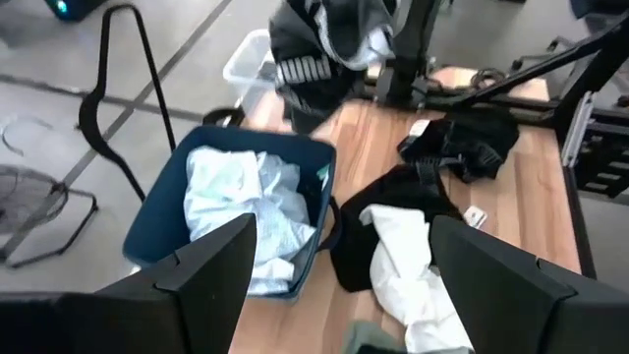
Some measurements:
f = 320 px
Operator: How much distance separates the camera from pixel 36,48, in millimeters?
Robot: 2610
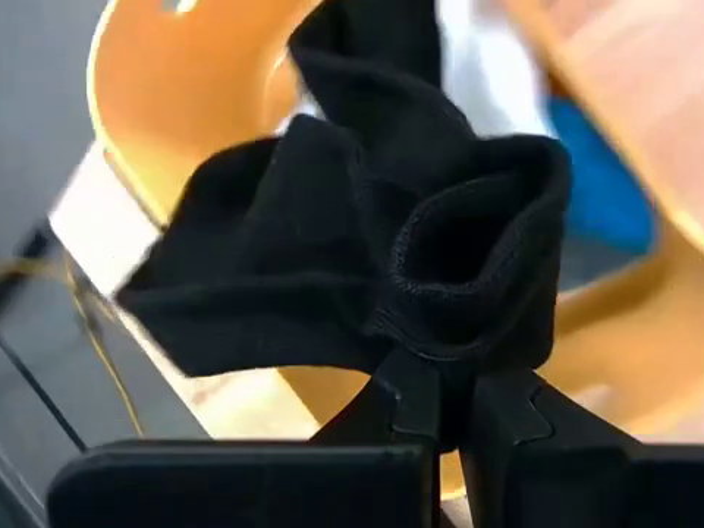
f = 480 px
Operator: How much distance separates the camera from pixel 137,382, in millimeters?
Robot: 1804
